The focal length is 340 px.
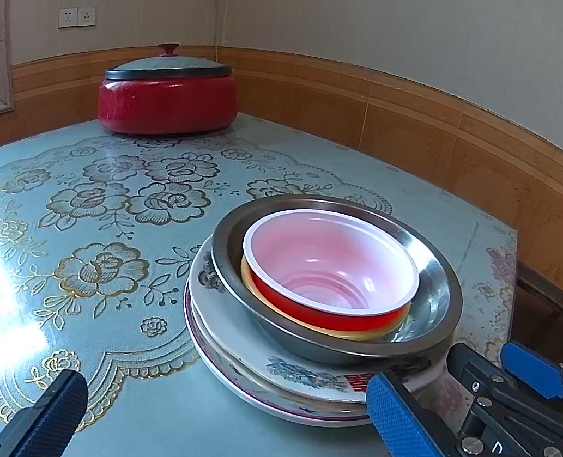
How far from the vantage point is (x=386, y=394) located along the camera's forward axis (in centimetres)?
9.6

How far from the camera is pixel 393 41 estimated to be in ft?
3.857

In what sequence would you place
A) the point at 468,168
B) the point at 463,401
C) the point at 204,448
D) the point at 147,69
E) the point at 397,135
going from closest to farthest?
the point at 204,448, the point at 463,401, the point at 147,69, the point at 468,168, the point at 397,135

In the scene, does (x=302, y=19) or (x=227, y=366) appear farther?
(x=302, y=19)

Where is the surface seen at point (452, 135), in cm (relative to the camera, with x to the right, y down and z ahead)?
(68.1, -37.9, 117.2)

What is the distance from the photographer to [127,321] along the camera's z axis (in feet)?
0.777

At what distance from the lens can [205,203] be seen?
0.422 meters

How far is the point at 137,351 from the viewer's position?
0.215 meters

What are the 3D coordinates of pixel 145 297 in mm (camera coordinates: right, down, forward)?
(-115, 58, 263)

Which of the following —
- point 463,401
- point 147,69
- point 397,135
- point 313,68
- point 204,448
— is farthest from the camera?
point 313,68

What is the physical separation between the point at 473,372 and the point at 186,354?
19.0 centimetres

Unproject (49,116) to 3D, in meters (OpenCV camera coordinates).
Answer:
(-0.936, -0.512, 1.104)

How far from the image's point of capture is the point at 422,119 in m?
1.229

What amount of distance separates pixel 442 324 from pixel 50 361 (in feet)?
0.883

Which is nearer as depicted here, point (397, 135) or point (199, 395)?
point (199, 395)

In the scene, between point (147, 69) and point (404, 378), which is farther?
point (147, 69)

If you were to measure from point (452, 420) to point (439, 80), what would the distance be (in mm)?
1276

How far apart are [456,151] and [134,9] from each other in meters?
1.507

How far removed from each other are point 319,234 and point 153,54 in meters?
1.557

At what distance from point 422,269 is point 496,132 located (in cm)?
114.7

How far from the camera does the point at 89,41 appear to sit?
1.112 m

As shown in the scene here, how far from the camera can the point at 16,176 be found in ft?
1.440

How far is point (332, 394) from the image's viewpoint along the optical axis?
15.6 centimetres
